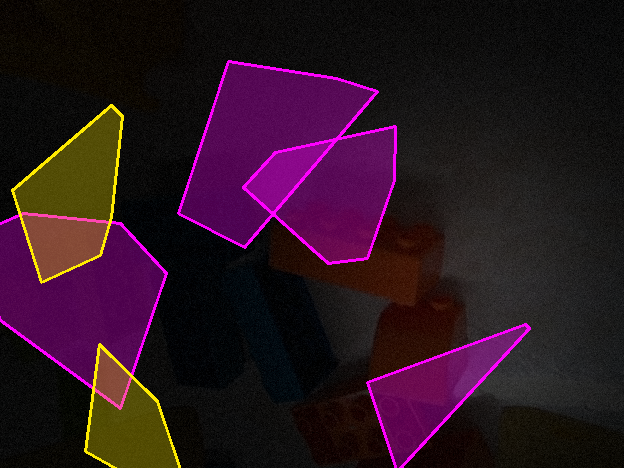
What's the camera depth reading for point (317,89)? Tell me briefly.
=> Seen from the camera, point (317,89) lies at a depth of 8.9 inches.
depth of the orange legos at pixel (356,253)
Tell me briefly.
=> The camera is separated from the orange legos at pixel (356,253) by 7.8 inches.
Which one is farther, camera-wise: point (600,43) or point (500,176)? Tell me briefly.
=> Between point (600,43) and point (500,176), the one lying at greater depth is point (500,176).
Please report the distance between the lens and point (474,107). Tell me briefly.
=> Point (474,107) sits 7.7 inches from the camera.
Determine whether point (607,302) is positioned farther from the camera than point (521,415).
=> yes
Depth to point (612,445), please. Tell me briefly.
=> Point (612,445) appears at a camera distance of 2.8 inches.
